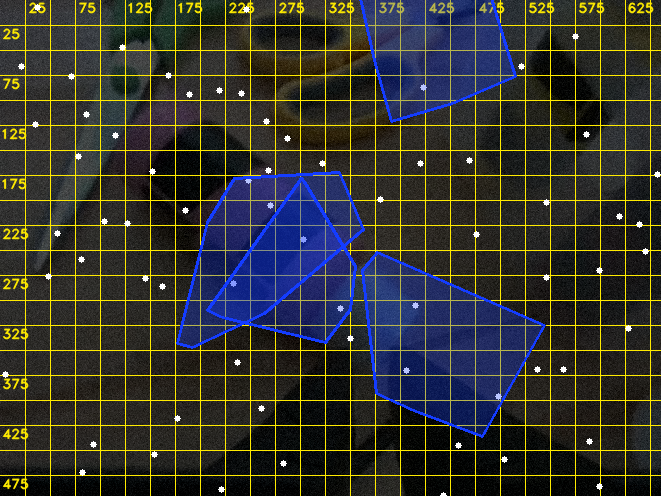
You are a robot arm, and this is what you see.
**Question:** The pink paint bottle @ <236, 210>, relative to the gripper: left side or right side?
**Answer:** left

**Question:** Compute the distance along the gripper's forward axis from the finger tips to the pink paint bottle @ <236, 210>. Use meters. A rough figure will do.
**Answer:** 0.04

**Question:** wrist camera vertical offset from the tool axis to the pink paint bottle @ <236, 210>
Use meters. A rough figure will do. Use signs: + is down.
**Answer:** -0.03

